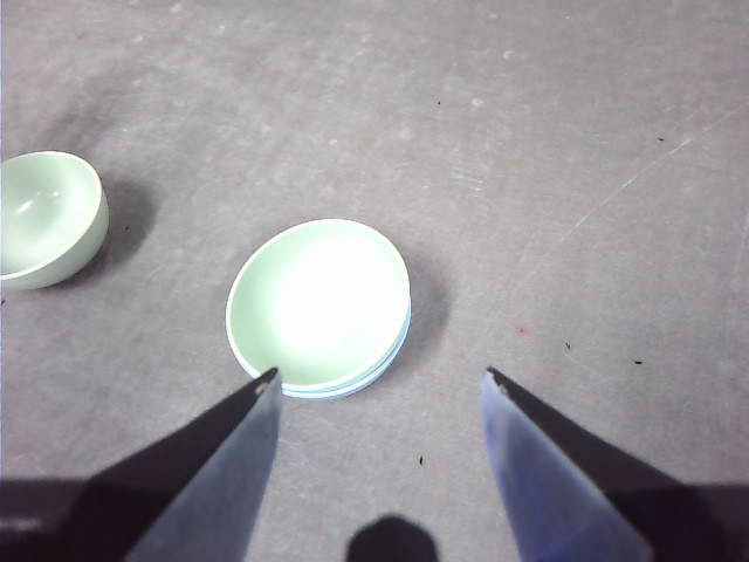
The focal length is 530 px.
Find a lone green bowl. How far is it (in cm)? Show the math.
Pixel: (46, 217)
Opposite edges: (55, 151), (55, 283)
Size in the image = 283 - 151 = 132 px
Actual size: about 11.7 cm
Depth = focal length * actual size / size in the image = 530 * 11.7 / 132 = 47.0 cm
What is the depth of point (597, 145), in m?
0.518
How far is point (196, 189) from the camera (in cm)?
51.9
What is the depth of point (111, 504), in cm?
6.1
